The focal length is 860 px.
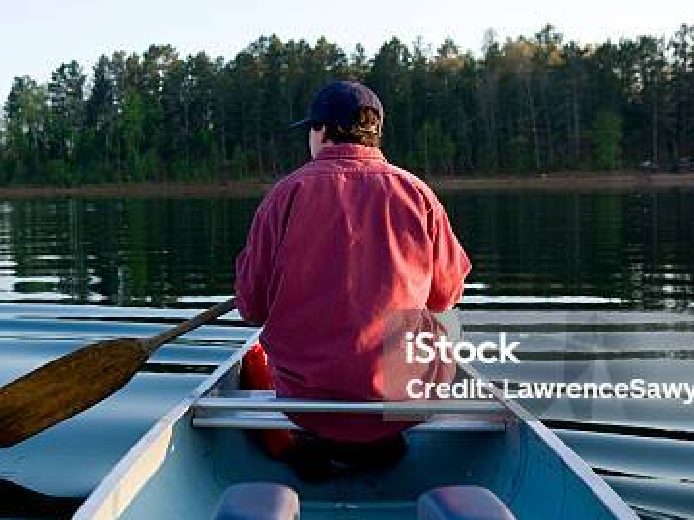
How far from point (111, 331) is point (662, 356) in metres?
5.52

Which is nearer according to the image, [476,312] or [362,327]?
[362,327]

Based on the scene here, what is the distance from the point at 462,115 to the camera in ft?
262

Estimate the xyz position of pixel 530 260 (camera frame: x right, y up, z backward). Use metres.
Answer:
(3.37, 0.01, -16.16)

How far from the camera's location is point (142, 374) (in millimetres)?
7537

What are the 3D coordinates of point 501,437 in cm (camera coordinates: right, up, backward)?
(70, -81, -402)

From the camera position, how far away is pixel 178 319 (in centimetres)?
997

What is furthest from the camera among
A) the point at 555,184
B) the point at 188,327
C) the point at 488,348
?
the point at 555,184

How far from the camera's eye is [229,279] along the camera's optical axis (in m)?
13.9

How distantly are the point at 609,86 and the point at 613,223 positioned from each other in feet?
190

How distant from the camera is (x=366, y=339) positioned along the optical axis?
3327mm

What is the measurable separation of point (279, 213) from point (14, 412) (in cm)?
241

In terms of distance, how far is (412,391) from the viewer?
12.2 ft

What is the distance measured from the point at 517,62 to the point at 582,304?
241 feet

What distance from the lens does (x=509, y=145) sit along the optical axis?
79.3 m

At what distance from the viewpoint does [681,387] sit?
7.16 meters

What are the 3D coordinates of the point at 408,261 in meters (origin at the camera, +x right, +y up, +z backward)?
(0.24, -0.01, -3.36)

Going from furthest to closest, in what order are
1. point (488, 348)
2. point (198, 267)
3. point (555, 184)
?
point (555, 184) → point (198, 267) → point (488, 348)

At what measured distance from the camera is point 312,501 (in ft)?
12.7

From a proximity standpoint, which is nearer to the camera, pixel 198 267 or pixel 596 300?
pixel 596 300

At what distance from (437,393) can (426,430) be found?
19 centimetres

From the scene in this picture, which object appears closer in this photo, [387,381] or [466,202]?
[387,381]

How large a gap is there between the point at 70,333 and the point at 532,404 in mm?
5017
